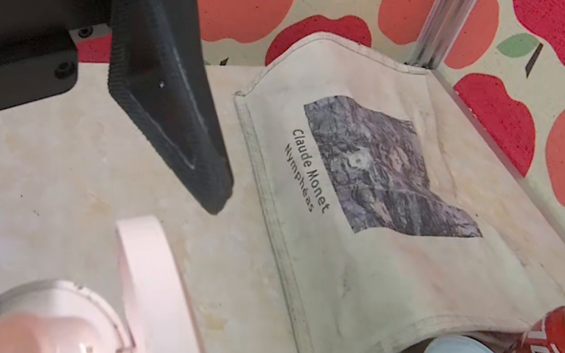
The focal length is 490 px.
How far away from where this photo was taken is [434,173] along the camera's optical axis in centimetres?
63.1

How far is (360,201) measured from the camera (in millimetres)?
487

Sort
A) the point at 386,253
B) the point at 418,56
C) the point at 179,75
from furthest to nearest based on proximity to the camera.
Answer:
1. the point at 418,56
2. the point at 386,253
3. the point at 179,75

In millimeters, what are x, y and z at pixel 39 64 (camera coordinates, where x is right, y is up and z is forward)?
(-77, 33, 143)

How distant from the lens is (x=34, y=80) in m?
0.146

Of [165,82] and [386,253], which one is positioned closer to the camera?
[165,82]

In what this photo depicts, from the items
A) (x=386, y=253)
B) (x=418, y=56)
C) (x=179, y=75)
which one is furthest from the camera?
(x=418, y=56)

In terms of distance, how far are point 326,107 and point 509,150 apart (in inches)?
13.45

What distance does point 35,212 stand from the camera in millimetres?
470

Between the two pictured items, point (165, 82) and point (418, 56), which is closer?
point (165, 82)

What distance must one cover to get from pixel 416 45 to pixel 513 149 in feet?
0.789

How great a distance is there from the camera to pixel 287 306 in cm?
48.1

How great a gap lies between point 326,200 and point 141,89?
353mm

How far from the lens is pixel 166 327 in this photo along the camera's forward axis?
0.284 feet

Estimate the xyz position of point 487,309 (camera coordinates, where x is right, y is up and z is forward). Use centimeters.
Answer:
(17.5, -10.7, 48.0)

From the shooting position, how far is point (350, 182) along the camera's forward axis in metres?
0.500

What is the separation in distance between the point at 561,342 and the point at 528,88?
0.422m

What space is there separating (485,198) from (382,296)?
0.297m

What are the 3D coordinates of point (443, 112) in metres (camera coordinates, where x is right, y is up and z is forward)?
(0.233, 0.094, 0.783)

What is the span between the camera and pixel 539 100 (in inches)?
28.35

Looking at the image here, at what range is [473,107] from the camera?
0.820 metres

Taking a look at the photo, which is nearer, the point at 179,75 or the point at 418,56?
the point at 179,75

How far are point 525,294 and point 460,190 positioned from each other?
0.175 meters
